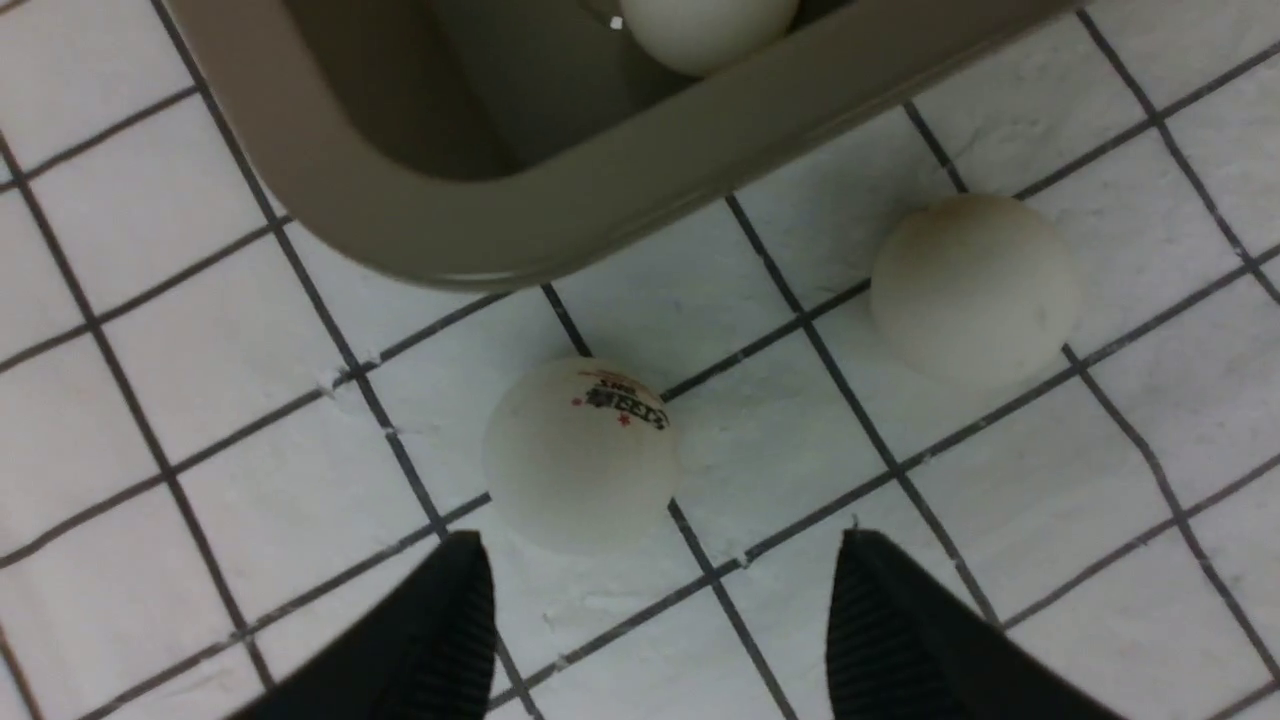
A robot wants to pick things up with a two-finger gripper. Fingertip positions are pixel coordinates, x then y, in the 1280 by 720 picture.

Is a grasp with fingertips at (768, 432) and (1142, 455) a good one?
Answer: No

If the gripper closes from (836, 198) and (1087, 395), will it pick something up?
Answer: Yes

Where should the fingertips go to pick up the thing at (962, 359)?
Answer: [[866, 191], [1041, 425]]

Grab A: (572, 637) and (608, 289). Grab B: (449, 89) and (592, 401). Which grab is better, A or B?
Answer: A

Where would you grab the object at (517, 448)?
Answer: [[508, 580], [663, 340]]

